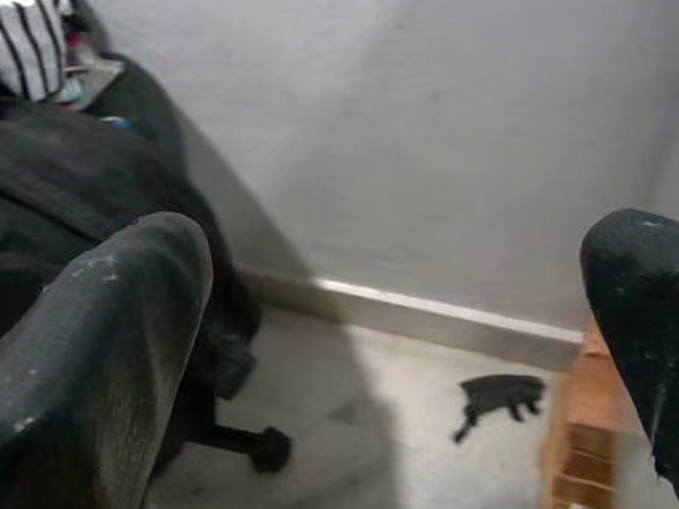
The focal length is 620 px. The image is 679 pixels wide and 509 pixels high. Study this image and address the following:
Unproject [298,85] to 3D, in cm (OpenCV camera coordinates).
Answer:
(-5.0, -20.3, 72.9)

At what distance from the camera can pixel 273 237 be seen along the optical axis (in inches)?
36.81

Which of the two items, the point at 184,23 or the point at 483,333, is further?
the point at 483,333

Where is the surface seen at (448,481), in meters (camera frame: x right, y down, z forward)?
(0.145, 0.298, 0.828)

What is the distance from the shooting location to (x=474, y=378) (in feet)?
2.99

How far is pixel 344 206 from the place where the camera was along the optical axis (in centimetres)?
83.6

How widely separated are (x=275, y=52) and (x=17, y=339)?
689 millimetres

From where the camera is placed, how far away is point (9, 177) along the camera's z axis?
1.473 ft

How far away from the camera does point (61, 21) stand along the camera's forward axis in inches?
23.83

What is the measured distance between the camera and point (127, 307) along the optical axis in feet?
0.23

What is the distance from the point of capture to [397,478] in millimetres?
837

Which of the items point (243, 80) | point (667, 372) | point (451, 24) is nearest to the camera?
point (667, 372)

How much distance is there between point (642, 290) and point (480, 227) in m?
0.72

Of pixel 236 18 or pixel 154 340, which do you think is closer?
pixel 154 340

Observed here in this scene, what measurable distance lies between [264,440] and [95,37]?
0.57m

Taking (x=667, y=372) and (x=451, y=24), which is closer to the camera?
(x=667, y=372)

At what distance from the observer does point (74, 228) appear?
45.0 centimetres

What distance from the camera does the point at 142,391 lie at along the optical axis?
7.6 cm

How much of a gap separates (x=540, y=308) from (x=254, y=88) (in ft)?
1.58

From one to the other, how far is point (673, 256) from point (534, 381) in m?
0.87

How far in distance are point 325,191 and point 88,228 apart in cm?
41.2

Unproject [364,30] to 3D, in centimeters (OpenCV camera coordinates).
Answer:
(2.7, -24.1, 64.9)

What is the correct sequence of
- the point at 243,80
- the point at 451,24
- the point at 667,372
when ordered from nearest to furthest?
1. the point at 667,372
2. the point at 451,24
3. the point at 243,80
